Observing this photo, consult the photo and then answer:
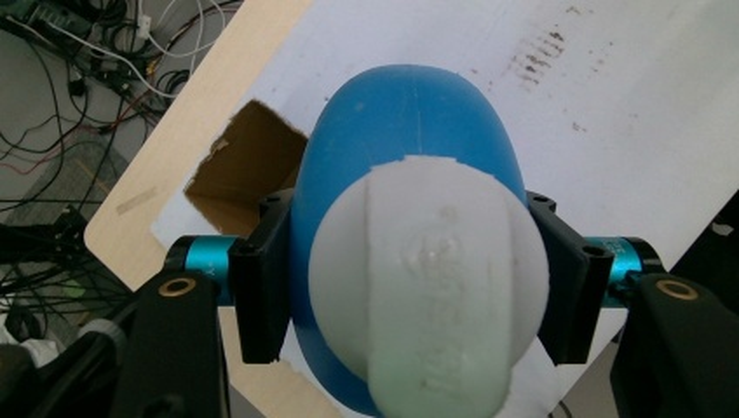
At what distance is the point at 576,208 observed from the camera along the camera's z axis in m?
0.401

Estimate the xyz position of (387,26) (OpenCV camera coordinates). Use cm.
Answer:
(2.1, -21.5, 44.5)

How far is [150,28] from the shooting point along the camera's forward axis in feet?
4.197

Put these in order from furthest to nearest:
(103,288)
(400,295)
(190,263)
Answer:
1. (103,288)
2. (190,263)
3. (400,295)

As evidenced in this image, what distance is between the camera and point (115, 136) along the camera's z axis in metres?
1.280

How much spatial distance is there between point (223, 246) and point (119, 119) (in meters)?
1.483

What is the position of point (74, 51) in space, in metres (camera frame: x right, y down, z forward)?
(-1.037, -0.555, 1.316)

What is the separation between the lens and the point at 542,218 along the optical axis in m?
0.094

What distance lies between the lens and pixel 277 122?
35.5cm

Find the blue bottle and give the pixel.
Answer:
(401, 157)

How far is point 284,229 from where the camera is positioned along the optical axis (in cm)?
9.1

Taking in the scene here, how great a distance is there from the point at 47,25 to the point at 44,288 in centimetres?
91.5

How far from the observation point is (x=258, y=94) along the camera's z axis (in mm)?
467

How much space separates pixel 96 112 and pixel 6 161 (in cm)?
40.9

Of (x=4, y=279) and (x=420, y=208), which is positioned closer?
(x=420, y=208)

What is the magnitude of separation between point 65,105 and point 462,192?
5.596 feet

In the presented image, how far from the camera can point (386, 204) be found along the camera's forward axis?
61 millimetres

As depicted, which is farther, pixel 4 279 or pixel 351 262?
pixel 4 279
